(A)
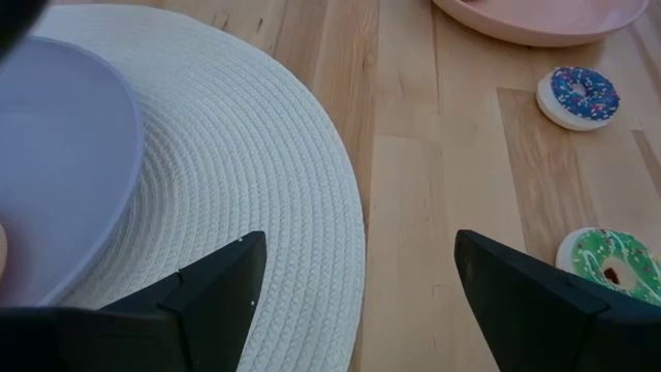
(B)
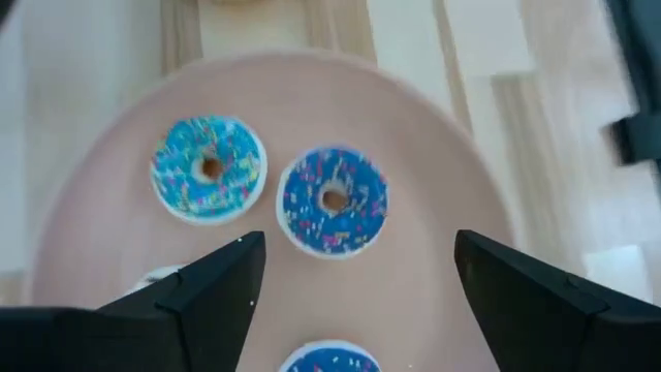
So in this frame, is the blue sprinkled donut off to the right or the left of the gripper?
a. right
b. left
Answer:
b
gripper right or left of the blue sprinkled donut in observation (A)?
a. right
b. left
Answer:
b
